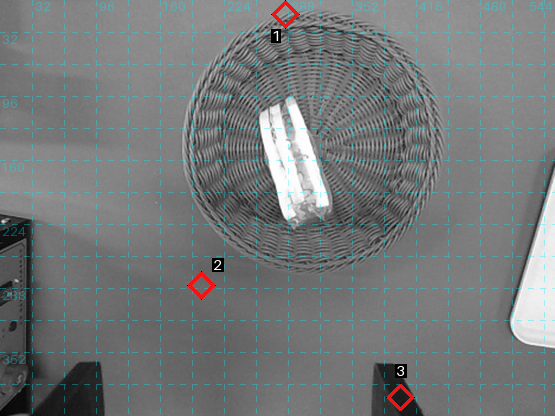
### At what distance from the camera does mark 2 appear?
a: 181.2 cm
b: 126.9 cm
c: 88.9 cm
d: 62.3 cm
d

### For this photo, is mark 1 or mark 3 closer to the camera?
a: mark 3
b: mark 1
a

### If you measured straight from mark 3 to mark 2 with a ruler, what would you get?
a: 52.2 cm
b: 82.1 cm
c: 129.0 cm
a

